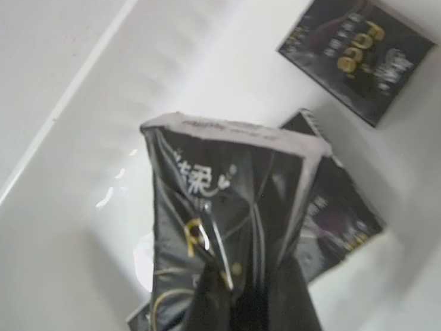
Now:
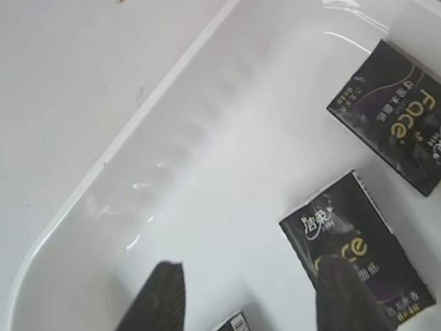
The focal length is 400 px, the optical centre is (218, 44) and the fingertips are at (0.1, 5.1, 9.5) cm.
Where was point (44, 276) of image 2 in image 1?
[11, 233]
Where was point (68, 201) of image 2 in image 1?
[24, 157]
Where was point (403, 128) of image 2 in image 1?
[351, 61]
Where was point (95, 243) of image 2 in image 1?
[62, 199]
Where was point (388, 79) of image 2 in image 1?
[335, 14]
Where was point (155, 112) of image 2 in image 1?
[102, 67]
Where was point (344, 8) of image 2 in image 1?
out of view
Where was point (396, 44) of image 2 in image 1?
out of view
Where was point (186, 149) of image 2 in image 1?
[147, 105]
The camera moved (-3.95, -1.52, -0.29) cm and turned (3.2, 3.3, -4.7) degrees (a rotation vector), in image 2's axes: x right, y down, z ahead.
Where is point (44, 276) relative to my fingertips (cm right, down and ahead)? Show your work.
Same point in image 1: (11, 233)
Lens distortion: small
Without the rotation = (11, 233) rotated by (-3.2, -3.3, 4.7) degrees = (-42, 248)
Shift in x = -42 − 44 = -86 px
Pixels from centre = -42 − 218 = -260 px
Depth = (focal length × move right − pixels from centre × move ahead) / shift = (400 × (-3.95) − (-260) × (-0.29)) / (-86) = (-1580 − 75.4) / (-86) = -1655.4 / (-86) = 19.2 cm
Right of the camera ≈ -8.5 cm
Down from the camera ≈ 10.4 cm
Offset = (right, down, depth) − fingertips = (-8.5, 10.4, 19.2) − (0.1, 5.1, 9.5) = (-8.6, 5.3, 9.7) cm
Between the fingers? no
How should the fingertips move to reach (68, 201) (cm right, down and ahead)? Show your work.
Same point in image 1: (24, 157)
Lens distortion: small
Without the rotation = (24, 157) rotated by (-3.2, -3.3, 4.7) degrees = (-19, 167)
Shift in x = -19 − 68 = -87 px
Pixels from centre = -19 − 218 = -237 px
Depth = (focal length × move right − pixels from centre × move ahead) / shift = (400 × (-3.95) − (-237) × (-0.29)) / (-87) = (-1580 − 68.73) / (-87) = -1648.73 / (-87) = 19.0 cm
Right of the camera ≈ -7.2 cm
Down from the camera ≈ 7.0 cm
Offset = (right, down, depth) − fingertips = (-7.2, 7.0, 19.0) − (0.1, 5.1, 9.5) = (-7.3, 1.9, 9.5) cm
Between the fingers? no
